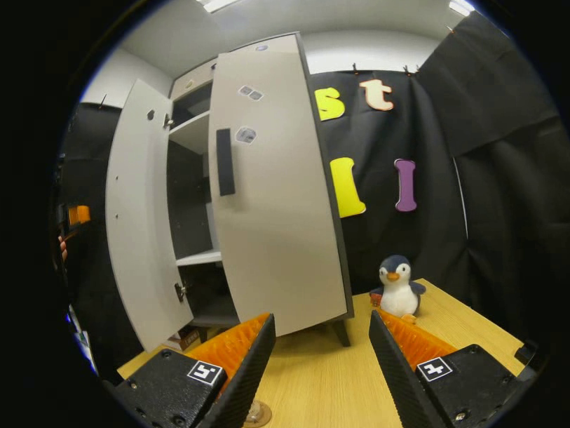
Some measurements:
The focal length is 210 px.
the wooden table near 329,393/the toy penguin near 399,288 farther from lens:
toy penguin
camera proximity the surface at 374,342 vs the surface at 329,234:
surface at 374,342
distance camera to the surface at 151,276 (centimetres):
42.2
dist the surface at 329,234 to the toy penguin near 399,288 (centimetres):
26.6
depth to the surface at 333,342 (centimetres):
42.0
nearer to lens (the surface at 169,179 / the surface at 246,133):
surface at 246,133
